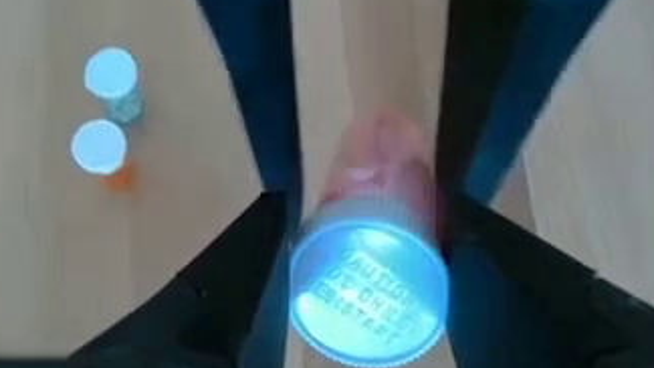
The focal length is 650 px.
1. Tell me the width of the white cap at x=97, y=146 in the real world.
2.7 centimetres
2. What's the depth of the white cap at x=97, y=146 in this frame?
32.9 centimetres
